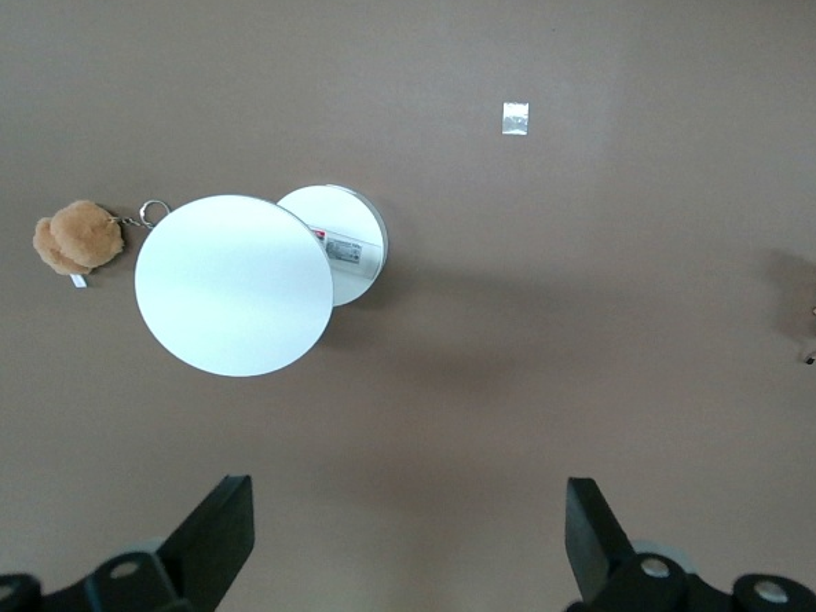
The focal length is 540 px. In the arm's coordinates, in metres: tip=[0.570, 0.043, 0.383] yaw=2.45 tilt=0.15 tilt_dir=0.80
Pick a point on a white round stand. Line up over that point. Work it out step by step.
White round stand: at (347, 223)
Where the gripper would land: (438, 258)
Error right in the picture ≈ -0.084 m
Error up in the picture ≈ 0.041 m
Picture right, in the arm's axes = (cos(yaw), sin(yaw)) = (cos(2.45), sin(2.45)) = (-0.770, 0.638)
Picture up, in the arm's axes = (-sin(yaw), cos(yaw)) = (-0.638, -0.770)
Move = error right * picture right + error up * picture up = -0.084 * (-0.770, 0.638) + 0.041 * (-0.638, -0.770) = (0.039, -0.085) m
New position = tip + move = (0.570, 0.043) + (0.039, -0.085) = (0.609, -0.042) m
Length of the move = sqrt(0.039^2 + (-0.085)^2) = 0.094 m
Already lined up (within 0.02 m)? 0.094 >= 0.02, so no
